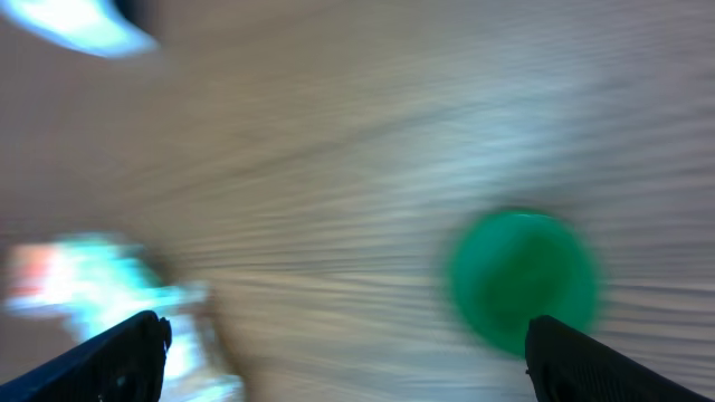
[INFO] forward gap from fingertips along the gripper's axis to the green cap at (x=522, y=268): 112 mm
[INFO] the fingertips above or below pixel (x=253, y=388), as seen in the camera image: above
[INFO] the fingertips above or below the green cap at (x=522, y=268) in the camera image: below
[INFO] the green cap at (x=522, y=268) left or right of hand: right
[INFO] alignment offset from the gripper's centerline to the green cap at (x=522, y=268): right by 102 mm and down by 58 mm
